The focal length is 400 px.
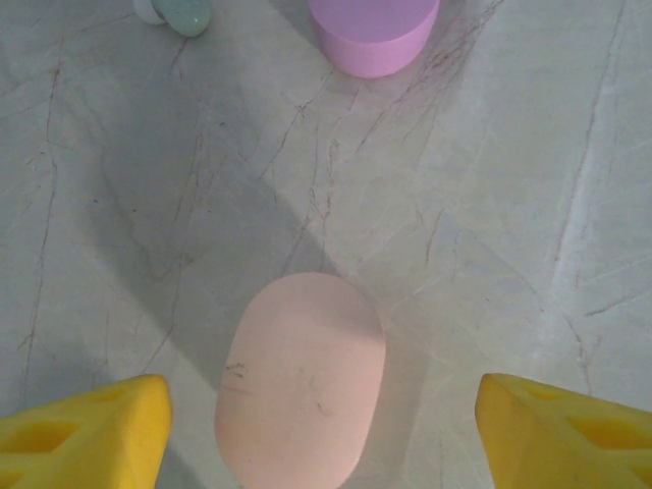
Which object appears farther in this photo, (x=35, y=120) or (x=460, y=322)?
(x=35, y=120)

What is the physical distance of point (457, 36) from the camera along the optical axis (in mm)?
133

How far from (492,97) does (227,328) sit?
0.376 ft

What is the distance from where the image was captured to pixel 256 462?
10.1 centimetres

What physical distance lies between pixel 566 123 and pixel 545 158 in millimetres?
13

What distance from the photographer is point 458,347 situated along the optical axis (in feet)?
0.400

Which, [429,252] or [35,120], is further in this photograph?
[35,120]

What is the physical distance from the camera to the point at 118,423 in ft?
0.227

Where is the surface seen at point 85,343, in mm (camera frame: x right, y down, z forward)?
(-80, 33, 135)

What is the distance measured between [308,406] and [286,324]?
21 mm

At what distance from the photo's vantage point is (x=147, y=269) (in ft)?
0.445

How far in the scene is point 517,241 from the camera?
0.124m

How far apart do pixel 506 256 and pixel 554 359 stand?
33 millimetres

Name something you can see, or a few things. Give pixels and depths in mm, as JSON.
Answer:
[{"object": "peach case", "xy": [301, 382], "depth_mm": 102}, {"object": "greenish bud", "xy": [183, 15], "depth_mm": 134}, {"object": "purple case", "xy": [374, 36], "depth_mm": 113}]

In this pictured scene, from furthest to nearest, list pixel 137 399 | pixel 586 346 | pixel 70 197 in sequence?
pixel 70 197, pixel 586 346, pixel 137 399

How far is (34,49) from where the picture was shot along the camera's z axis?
150 millimetres

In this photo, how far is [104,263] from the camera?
0.137m

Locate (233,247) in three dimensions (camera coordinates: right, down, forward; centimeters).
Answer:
(-2.9, 0.0, 13.3)
